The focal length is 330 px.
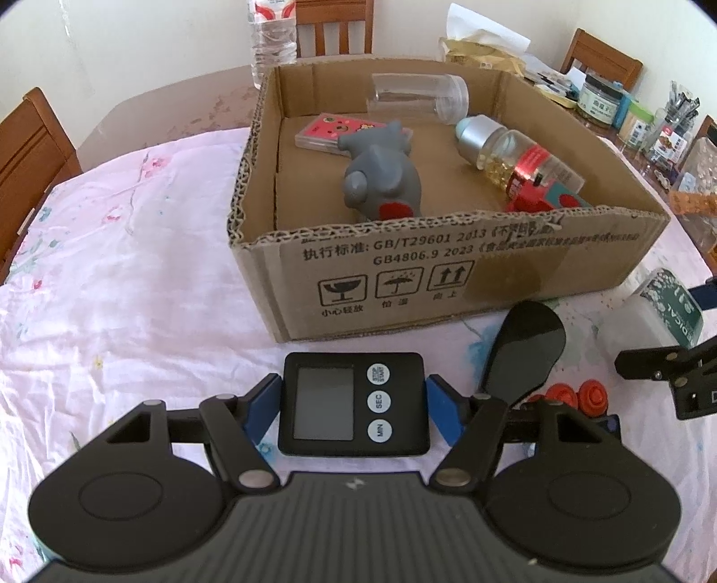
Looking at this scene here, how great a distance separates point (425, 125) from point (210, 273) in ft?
0.780

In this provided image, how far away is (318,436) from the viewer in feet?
0.444

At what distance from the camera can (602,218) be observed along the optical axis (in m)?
0.124

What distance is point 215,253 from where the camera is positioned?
206mm

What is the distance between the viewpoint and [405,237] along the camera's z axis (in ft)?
0.385

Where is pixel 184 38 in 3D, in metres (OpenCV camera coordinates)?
(-0.589, -0.910, 0.767)

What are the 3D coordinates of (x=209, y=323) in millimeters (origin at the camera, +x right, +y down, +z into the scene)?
(-82, 12, 176)

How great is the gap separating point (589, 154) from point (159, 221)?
1.128 feet

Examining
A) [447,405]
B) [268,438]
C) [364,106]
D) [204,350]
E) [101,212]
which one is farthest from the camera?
[364,106]

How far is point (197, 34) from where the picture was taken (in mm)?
772

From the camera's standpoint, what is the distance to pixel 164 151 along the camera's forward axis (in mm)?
282

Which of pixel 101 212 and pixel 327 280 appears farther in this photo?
pixel 101 212

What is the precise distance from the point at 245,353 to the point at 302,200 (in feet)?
0.358

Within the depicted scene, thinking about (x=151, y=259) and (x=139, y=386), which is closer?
(x=139, y=386)

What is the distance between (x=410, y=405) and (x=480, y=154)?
174 millimetres

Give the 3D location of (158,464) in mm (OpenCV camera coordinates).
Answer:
(-42, 35, 56)

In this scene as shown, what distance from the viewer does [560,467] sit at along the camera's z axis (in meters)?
0.055

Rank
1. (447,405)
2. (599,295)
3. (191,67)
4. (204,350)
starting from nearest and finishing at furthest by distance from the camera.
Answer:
(447,405)
(204,350)
(599,295)
(191,67)

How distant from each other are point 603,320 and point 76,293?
0.379 meters

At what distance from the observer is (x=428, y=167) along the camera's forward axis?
0.797 feet

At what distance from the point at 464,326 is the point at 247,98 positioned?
1.290 feet

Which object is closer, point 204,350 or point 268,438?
point 268,438

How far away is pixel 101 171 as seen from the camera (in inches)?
10.79
